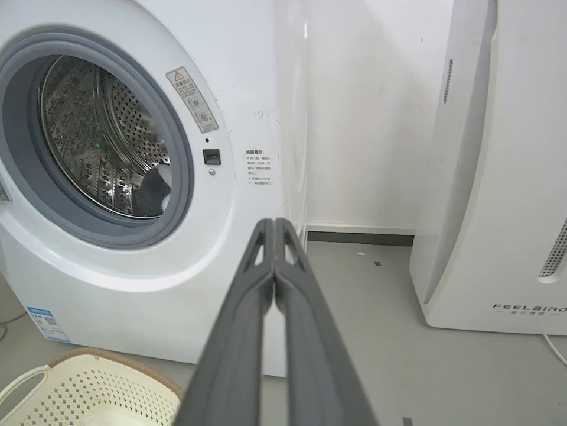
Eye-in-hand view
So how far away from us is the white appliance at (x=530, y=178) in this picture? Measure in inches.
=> 18.5
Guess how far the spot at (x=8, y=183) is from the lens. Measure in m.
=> 0.470
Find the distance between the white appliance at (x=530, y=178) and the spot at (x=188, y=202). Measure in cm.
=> 54.0
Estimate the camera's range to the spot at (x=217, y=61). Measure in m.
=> 0.312
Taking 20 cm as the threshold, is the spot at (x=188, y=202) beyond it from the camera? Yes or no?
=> Yes
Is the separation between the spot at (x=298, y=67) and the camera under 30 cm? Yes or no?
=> No
